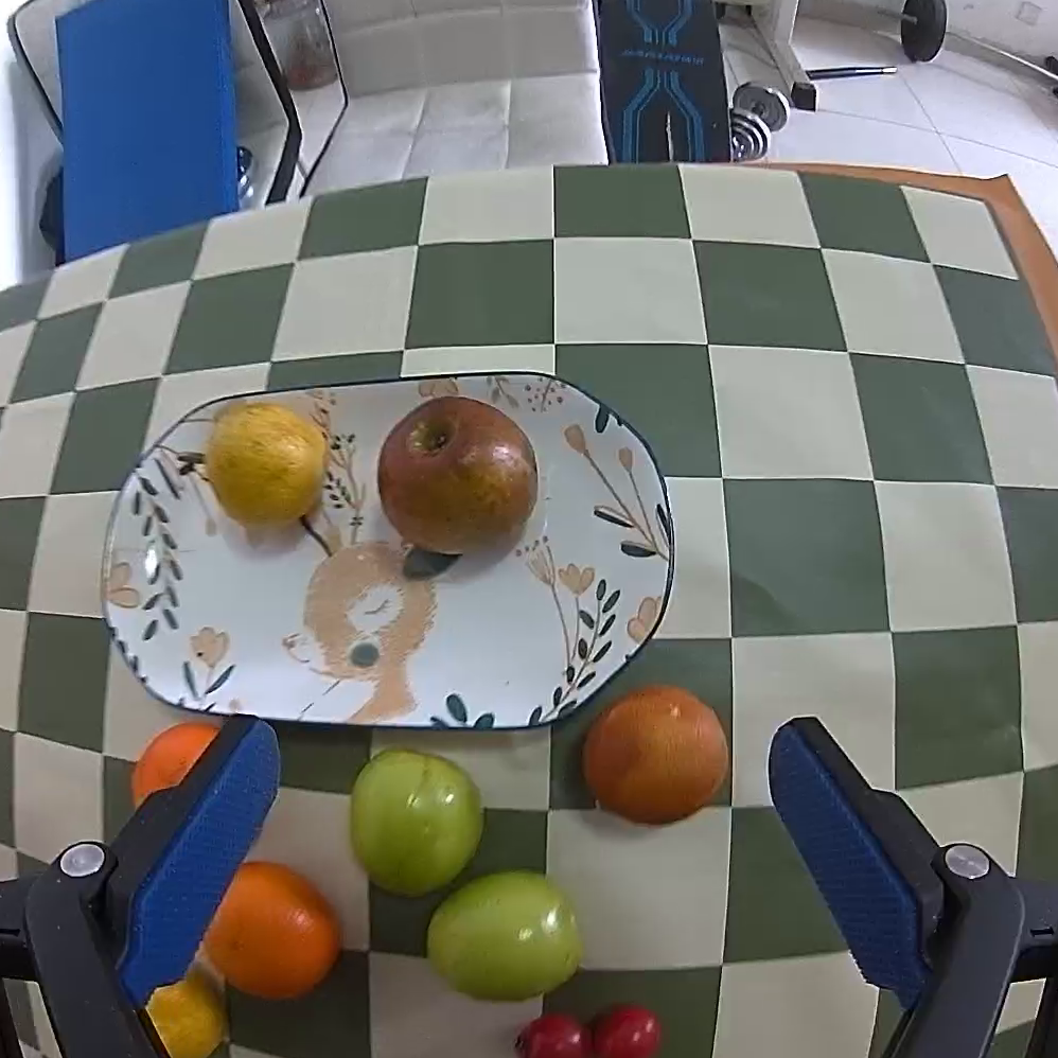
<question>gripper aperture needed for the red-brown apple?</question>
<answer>About 0.063 m.</answer>
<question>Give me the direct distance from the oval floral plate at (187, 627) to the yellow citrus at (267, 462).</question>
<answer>About 0.102 m.</answer>
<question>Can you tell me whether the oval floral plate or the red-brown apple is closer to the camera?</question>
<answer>The red-brown apple.</answer>
